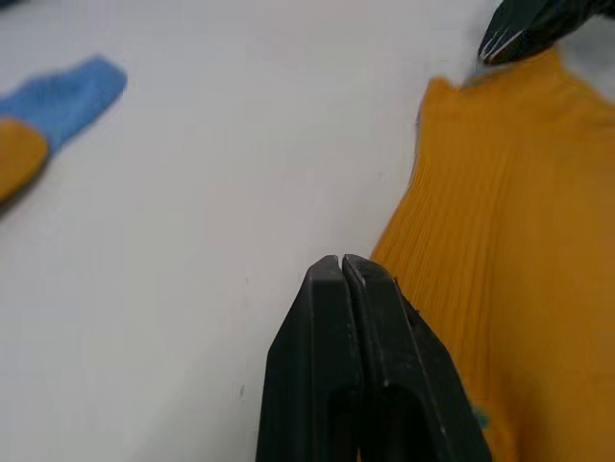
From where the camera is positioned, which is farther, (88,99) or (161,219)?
(88,99)

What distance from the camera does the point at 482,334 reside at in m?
0.113

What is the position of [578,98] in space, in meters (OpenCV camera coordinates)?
(0.132, -0.064, 0.183)

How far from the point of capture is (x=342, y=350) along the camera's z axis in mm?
61

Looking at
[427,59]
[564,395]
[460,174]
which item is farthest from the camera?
[427,59]

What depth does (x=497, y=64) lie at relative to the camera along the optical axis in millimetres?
194

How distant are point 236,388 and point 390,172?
10.9cm

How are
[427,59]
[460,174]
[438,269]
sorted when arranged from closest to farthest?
1. [438,269]
2. [460,174]
3. [427,59]

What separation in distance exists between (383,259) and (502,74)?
0.144 metres

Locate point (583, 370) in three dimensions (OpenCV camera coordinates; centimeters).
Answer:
(7.4, 3.8, 10.1)

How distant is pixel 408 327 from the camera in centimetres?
6.6

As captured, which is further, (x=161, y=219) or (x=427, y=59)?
(x=427, y=59)

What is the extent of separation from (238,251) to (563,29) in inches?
7.32

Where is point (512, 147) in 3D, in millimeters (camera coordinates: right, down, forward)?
(91, -36, 167)

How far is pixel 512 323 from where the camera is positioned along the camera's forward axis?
113mm

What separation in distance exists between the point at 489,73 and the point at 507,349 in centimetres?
16.5

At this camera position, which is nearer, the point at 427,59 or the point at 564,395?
the point at 564,395

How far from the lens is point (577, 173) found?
0.152m

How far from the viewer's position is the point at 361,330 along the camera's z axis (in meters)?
0.067

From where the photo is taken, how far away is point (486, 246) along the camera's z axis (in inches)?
5.32

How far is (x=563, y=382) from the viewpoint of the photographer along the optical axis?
3.87 inches

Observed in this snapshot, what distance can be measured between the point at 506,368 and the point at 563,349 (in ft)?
0.055

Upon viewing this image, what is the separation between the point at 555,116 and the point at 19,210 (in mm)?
265
